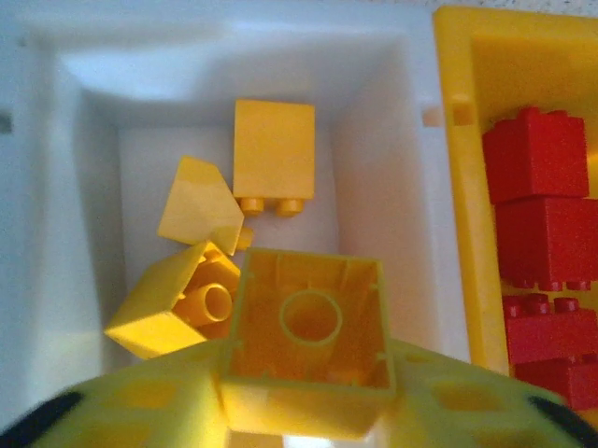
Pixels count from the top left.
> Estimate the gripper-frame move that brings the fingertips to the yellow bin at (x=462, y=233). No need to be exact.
The hand-frame displacement from the fingertips to the yellow bin at (x=462, y=233) is 2 inches right, 1 inch up and 1 inch forward.
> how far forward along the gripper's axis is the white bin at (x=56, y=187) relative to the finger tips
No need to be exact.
Along where the gripper points, the separation between its tips and the white bin at (x=56, y=187) is 1 inch.
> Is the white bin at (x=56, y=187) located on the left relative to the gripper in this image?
Yes.
